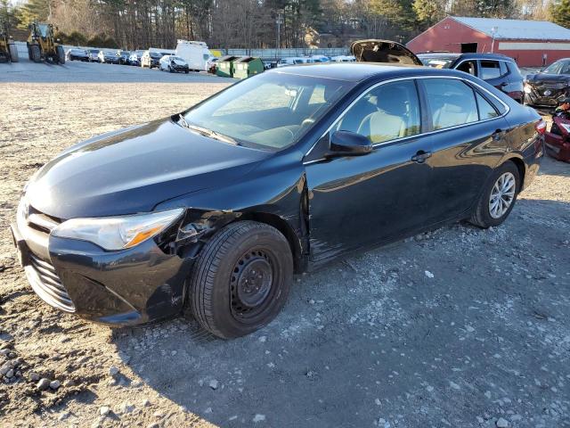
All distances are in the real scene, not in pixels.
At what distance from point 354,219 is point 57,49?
125ft

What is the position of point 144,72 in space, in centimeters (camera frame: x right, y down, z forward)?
(-1093, -1100, 3569)

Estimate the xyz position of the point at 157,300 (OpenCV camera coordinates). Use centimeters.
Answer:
(-73, 49, 262)

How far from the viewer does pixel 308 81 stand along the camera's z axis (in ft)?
12.5

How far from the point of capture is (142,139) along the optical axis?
3.53m

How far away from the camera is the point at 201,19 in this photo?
74125 mm

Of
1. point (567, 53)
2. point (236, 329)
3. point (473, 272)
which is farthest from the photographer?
point (567, 53)

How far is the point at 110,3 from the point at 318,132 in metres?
78.3

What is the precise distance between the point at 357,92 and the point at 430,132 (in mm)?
856

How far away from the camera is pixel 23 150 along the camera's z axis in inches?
292

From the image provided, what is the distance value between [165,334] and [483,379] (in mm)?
2008

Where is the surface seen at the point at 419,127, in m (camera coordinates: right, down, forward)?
(1.12, -0.72, 3.84)

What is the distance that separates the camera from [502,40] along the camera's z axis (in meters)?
43.9

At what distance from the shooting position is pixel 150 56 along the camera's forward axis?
44.0m

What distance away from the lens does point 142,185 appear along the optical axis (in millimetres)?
2689

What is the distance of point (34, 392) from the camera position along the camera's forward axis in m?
2.47

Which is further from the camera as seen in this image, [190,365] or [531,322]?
[531,322]

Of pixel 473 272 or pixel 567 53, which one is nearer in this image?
pixel 473 272

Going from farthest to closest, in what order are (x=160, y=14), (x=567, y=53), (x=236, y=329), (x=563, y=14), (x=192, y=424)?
1. (x=160, y=14)
2. (x=563, y=14)
3. (x=567, y=53)
4. (x=236, y=329)
5. (x=192, y=424)

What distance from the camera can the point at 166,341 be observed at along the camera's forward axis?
2941 mm

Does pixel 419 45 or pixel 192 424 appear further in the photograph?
pixel 419 45

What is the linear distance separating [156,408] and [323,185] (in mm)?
1726

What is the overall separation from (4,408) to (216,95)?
119 inches
